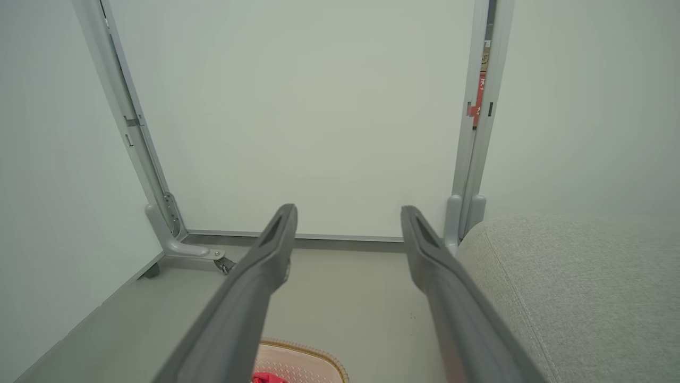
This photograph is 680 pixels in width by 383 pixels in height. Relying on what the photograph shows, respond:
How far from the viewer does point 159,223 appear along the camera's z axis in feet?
2.68

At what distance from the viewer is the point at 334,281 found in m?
0.80

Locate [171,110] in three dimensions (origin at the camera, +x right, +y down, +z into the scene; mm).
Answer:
(-514, -246, 788)

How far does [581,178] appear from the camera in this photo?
686 millimetres

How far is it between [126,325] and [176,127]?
59.1 cm

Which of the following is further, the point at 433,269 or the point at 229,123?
the point at 229,123

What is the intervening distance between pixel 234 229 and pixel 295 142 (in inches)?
16.30

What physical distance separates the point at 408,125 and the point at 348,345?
57.6cm

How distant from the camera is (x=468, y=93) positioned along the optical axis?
656 mm

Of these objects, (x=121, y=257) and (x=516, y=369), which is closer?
(x=516, y=369)

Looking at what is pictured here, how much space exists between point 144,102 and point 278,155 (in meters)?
0.45

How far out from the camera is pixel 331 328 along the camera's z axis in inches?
25.81

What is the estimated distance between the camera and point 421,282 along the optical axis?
3.38 inches

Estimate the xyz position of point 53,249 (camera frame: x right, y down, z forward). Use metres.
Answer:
(-0.639, 0.130, 0.553)

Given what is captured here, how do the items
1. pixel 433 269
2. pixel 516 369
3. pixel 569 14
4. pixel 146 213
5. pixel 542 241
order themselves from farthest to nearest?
1. pixel 146 213
2. pixel 569 14
3. pixel 542 241
4. pixel 433 269
5. pixel 516 369

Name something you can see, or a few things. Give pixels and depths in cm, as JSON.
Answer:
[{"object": "basket", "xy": [299, 358], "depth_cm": 46.1}]

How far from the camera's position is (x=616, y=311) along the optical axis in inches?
9.94

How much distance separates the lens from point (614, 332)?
0.773 ft
